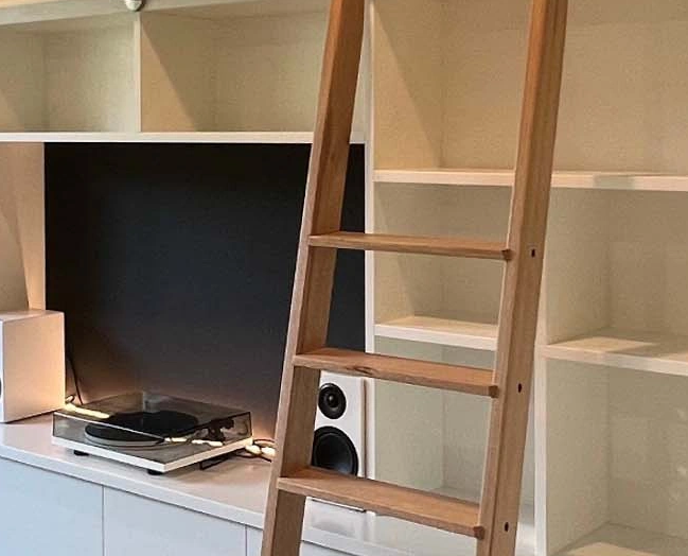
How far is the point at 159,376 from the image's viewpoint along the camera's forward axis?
3.38 m

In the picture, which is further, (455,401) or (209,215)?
(209,215)

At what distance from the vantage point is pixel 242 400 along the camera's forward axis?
10.5 feet

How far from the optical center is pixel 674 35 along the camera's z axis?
2.47 meters

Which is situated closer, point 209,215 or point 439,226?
point 439,226

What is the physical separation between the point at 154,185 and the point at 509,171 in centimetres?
119

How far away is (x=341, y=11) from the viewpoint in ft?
7.45

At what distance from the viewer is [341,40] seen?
2262 mm

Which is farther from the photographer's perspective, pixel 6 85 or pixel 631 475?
pixel 6 85

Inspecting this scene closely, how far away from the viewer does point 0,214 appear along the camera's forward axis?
11.5 ft

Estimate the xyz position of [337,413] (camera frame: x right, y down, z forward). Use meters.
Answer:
(-0.02, 0.28, 2.65)

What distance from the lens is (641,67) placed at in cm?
251

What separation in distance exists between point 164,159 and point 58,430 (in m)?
0.77

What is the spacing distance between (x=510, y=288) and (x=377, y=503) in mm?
413

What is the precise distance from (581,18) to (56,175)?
5.47 feet

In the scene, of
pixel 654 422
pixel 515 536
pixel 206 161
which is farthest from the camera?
pixel 206 161

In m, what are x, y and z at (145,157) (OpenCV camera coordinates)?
(-0.53, -0.32, 3.37)

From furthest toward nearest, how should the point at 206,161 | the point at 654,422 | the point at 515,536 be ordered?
the point at 206,161, the point at 654,422, the point at 515,536

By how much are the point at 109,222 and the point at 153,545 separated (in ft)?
3.48

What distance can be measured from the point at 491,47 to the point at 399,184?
0.39 metres

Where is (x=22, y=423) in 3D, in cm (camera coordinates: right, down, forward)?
(-86, 39, 335)

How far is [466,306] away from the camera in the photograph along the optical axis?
2749 mm

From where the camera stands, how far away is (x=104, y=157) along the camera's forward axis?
349cm
